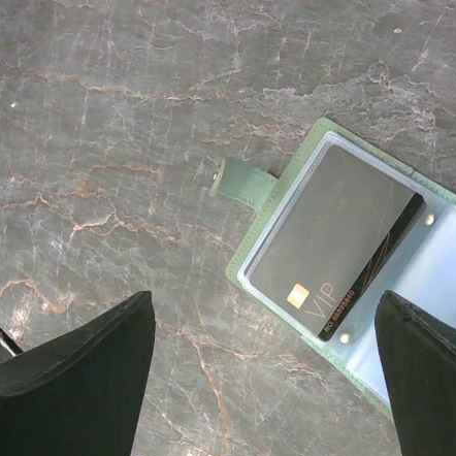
does the tool need to go right to center on the small green strap located at (245,183)
A: Yes B: No
Answer:
B: No
Would a 20 centimeters advance of the TCP along its approach vector fall short of the small green strap located at (245,183)?
A: Yes B: No
Answer:
B: No
